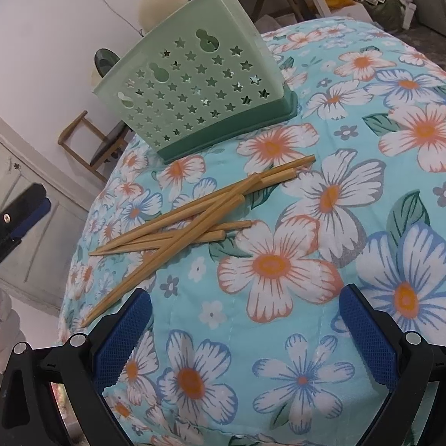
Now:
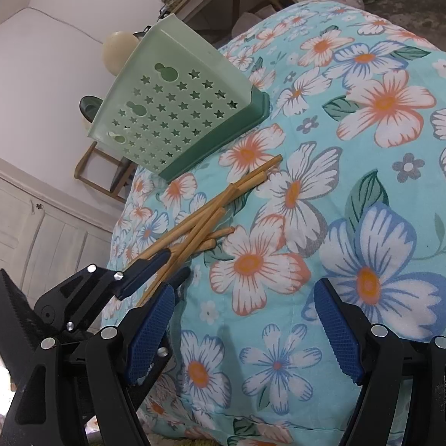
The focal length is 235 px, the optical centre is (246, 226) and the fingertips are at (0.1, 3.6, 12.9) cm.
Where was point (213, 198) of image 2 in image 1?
[228, 186]
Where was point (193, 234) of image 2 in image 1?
[197, 221]
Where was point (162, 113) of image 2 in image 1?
[185, 84]
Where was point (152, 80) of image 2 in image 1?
[188, 45]
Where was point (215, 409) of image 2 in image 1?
[209, 425]
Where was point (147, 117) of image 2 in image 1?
[167, 84]
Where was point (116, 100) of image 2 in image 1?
[139, 58]
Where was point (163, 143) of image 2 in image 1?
[174, 118]
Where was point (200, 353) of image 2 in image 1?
[195, 360]
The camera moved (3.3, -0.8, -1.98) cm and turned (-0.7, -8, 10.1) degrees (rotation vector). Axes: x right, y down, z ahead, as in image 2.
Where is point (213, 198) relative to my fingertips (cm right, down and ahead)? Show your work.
Match in image 1: (228, 186)
Lens distortion: small
With the camera's turn undone = (228, 186) rotated by (0.7, 8, -10.1) degrees = (254, 184)
Shift in x = 254 − 213 = 41 px
Pixels from centre = 254 − 246 = 8 px
Depth = (focal length × move right − pixels from centre × move ahead) ÷ shift = (235 × 3.3 − 8 × (-1.98)) ÷ 41 = (775.5 − (-15.84)) ÷ 41 = 791.34 ÷ 41 = 19.3 cm
Right of the camera = (x − centre x) × depth ÷ focal length = (213 − 246) × 19.3 ÷ 235 = -2.7 cm
Down from the camera = (y − centre y) × depth ÷ focal length = (198 − 226) × 19.3 ÷ 235 = -2.3 cm
From the fingertips = (right, down, depth) − fingertips = (-2.7, -2.3, 19.3) − (0.1, 3.6, 12.9) = (-2.8, -5.9, 6.4) cm
If I closed now, would that point be between the fingertips? no
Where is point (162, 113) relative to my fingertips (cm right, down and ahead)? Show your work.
Match in image 1: (185, 84)
Lens distortion: noticeable, but triangulation still works here
With the camera's turn undone = (185, 84) rotated by (0.7, 8, -10.1) degrees = (195, 95)
Shift in x = 195 − 162 = 33 px
Pixels from centre = 195 − 246 = -51 px
Depth = (focal length × move right − pixels from centre × move ahead) ÷ shift = (235 × 3.3 − (-51) × (-1.98)) ÷ 33 = (775.5 − 100.98) ÷ 33 = 674.52 ÷ 33 = 20.4 cm
Right of the camera ≈ -8.5 cm
Down from the camera ≈ -11.3 cm
From the fingertips = (right, down, depth) − fingertips = (-8.5, -11.3, 20.4) − (0.1, 3.6, 12.9) = (-8.6, -14.9, 7.5) cm
If I closed now, would that point be between the fingertips? no
